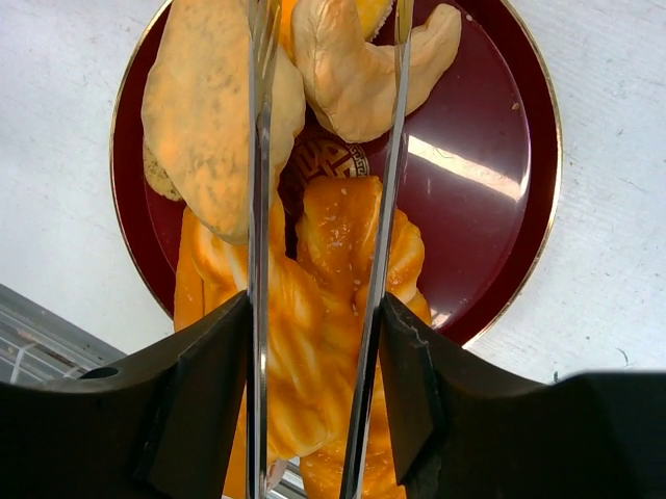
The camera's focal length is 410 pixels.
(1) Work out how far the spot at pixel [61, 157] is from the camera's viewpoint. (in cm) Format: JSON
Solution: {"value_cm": 32.9}
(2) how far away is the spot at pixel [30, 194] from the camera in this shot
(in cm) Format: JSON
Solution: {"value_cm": 34.0}
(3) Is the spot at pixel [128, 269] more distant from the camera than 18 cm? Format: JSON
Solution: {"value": true}
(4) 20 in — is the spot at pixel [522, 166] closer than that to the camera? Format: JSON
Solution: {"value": true}
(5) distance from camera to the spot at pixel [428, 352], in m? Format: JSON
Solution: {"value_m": 0.089}
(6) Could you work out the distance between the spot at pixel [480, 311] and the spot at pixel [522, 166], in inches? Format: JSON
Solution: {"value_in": 3.9}
